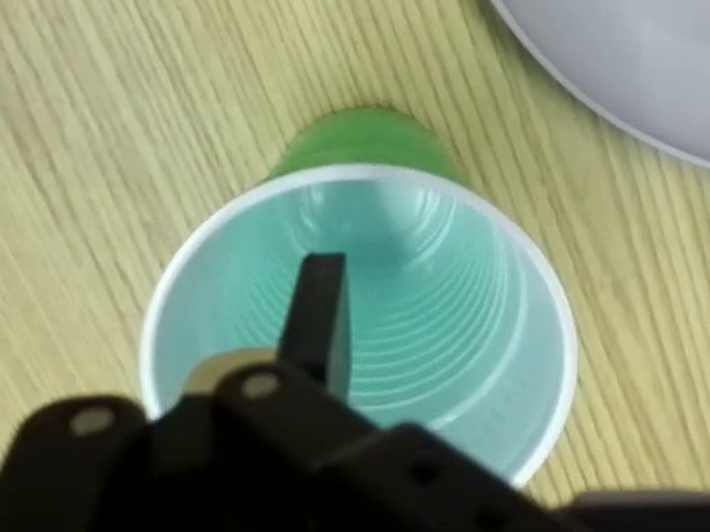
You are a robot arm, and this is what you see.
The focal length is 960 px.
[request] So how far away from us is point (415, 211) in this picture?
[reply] 31.0 cm.
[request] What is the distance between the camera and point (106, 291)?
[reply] 32.7 cm.
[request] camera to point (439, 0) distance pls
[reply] 28.9 cm.
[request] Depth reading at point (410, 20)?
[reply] 29.2 cm.
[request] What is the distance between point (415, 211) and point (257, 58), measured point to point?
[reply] 7.0 cm.
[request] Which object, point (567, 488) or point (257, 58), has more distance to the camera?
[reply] Point (567, 488).
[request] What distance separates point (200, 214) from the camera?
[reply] 31.6 cm.
